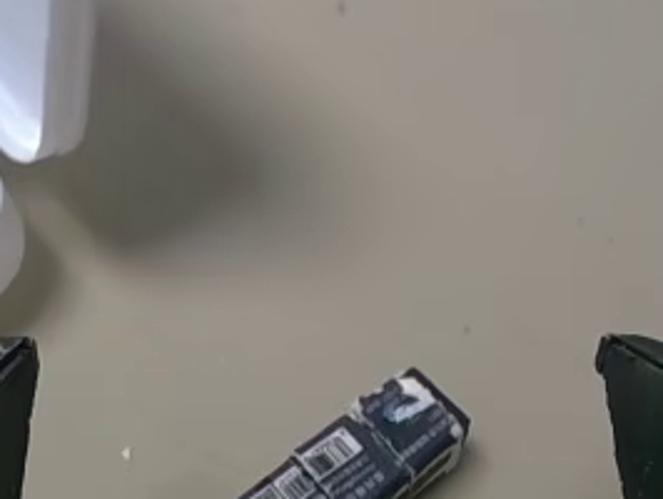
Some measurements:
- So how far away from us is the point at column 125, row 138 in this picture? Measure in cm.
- Depth: 21.7cm.
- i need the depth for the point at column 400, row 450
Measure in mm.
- Looks like 165mm.
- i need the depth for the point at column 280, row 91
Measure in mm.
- 229mm, roughly.
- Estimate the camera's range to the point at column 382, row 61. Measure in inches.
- About 9.3in.
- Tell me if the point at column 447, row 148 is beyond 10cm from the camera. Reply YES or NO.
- YES
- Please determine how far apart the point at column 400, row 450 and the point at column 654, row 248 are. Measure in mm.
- I'd say 76mm.
